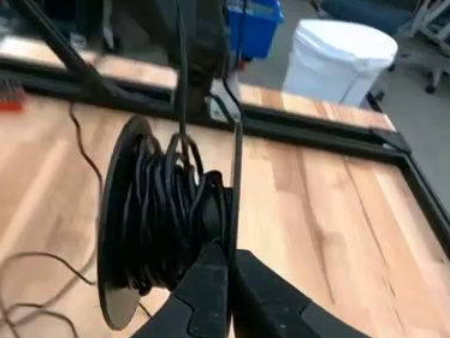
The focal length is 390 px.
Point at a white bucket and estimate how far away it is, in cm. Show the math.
Pixel: (343, 52)
Edges: (291, 51), (381, 71)
Apparent span = √((381 - 291)² + (71 - 51)²) = 92 px
Actual span ≈ 37.8 cm
Depth = focal length · actual span / apparent span = 390 · 37.8 / 92 = 160.2 cm
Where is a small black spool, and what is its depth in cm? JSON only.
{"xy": [122, 258], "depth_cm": 12.7}
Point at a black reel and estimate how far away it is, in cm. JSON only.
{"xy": [167, 200], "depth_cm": 12.5}
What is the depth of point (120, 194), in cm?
12.5
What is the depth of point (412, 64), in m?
3.328
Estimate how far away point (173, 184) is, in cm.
12.8
